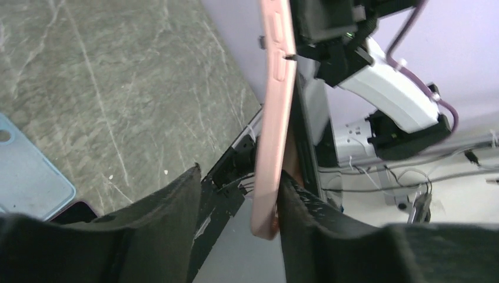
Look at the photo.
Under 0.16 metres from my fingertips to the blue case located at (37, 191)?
No
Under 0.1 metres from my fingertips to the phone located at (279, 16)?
Yes
